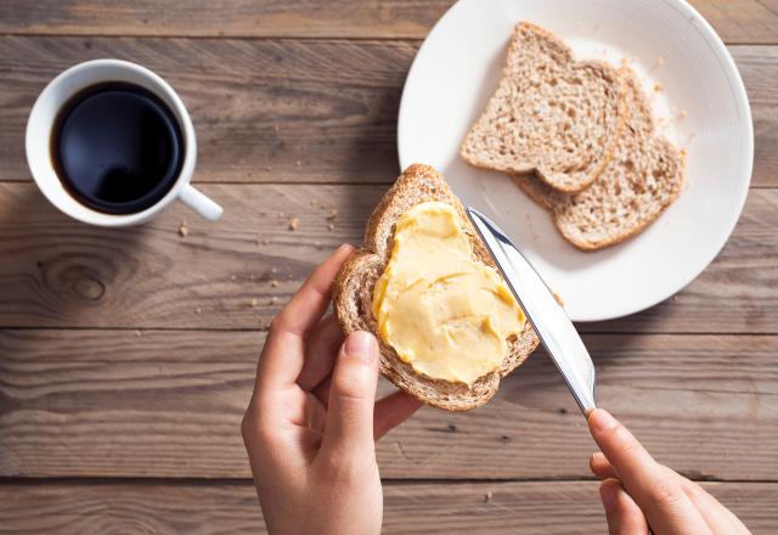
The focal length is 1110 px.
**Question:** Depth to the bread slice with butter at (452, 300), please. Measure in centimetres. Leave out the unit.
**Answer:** 54.4

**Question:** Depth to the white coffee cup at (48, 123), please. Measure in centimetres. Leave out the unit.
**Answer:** 59.2

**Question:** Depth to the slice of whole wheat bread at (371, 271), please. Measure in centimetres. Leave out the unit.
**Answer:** 56.0

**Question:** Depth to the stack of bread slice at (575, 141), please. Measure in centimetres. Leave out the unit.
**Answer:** 63.2

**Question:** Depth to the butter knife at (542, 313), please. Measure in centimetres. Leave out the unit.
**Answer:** 54.6

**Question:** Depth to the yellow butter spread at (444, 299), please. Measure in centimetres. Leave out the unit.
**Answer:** 54.4

